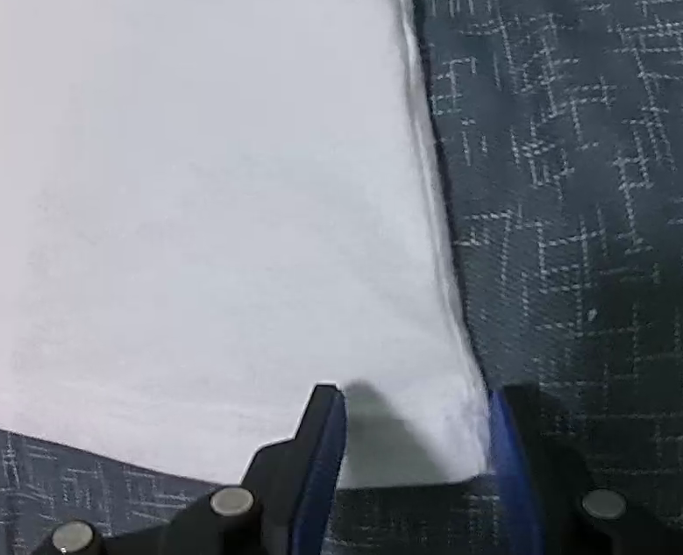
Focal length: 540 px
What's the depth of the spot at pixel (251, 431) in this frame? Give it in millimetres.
138 mm
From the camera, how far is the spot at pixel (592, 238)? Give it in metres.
0.110 m
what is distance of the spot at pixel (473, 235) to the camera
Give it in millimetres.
123 mm
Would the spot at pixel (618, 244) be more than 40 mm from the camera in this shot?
yes
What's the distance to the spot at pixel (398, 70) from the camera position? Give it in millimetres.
135 mm
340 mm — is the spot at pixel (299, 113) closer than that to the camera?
yes
